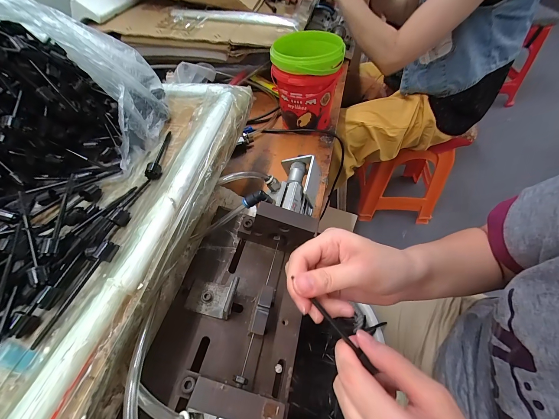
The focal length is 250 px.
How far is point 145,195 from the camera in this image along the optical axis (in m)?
0.270

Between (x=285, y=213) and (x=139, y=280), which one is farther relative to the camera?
(x=285, y=213)

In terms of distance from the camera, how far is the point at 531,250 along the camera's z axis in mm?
241

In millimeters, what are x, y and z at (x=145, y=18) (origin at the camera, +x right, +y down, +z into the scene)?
(-359, -512, 662)

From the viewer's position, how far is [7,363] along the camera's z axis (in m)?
0.179

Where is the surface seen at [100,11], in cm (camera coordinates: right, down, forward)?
(-45.2, -50.0, 62.6)

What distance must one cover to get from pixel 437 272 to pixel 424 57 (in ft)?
2.208

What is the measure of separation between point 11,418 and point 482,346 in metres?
0.435

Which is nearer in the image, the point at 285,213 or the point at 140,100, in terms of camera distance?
the point at 285,213

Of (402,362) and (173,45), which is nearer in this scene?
(402,362)

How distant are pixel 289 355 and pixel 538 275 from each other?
0.811ft

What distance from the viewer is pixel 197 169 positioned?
10.89 inches

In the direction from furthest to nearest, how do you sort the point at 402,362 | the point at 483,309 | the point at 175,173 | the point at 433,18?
the point at 433,18, the point at 483,309, the point at 175,173, the point at 402,362

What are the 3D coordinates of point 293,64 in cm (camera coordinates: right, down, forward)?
(2.4, -24.9, 42.4)

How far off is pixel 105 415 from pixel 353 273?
0.854 feet

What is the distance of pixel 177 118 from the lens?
0.362 m

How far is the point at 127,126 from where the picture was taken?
0.265 metres

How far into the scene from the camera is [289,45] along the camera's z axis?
20.39 inches

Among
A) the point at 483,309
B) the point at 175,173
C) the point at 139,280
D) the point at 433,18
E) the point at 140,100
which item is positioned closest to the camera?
the point at 139,280

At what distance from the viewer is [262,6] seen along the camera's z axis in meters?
0.728

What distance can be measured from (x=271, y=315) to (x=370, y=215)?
1049 mm

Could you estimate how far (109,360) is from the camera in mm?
176

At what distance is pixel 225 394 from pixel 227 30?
71.2cm
